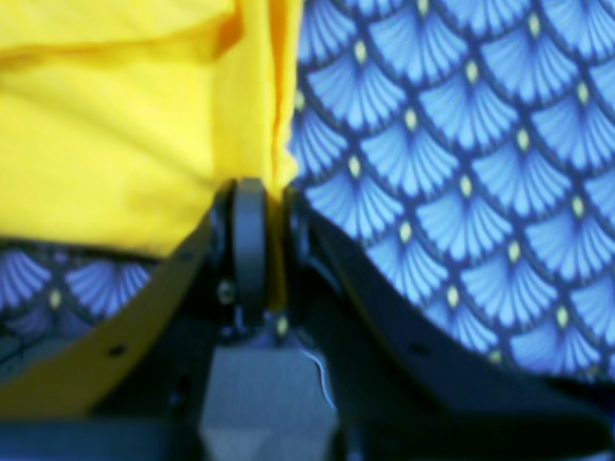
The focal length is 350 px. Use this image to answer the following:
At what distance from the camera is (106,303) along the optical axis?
113 mm

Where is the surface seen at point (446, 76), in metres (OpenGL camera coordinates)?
(0.048, 0.053, -0.127)

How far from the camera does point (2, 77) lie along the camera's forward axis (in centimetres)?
10.2

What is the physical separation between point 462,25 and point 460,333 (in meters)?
0.108

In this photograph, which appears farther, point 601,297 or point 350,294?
point 601,297

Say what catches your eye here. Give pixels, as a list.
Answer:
- yellow hem (277, 192)

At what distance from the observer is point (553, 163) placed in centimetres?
13.2

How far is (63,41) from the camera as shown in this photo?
0.104 metres

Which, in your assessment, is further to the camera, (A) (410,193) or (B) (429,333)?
(A) (410,193)

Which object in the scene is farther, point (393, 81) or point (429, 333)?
point (393, 81)

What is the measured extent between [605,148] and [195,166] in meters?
0.142

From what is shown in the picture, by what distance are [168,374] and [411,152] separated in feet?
0.341

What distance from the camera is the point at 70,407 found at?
1.66 inches

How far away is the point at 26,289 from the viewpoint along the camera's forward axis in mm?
111

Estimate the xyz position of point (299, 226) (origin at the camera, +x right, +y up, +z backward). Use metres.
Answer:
(-0.002, 0.001, -0.094)

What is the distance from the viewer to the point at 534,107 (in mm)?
130

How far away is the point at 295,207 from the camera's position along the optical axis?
0.101m

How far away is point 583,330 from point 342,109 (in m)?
0.119
